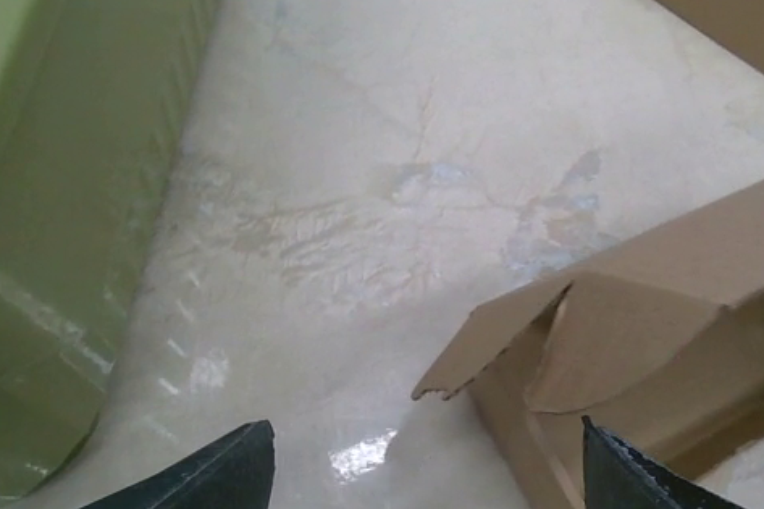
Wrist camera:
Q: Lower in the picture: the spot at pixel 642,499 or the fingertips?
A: the spot at pixel 642,499
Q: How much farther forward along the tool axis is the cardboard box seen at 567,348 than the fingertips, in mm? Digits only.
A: 25
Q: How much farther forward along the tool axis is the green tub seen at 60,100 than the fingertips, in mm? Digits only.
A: 68
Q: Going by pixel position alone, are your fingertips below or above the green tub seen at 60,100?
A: below
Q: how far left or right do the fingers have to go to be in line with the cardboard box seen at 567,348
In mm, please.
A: 36 to the right
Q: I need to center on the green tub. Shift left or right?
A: left
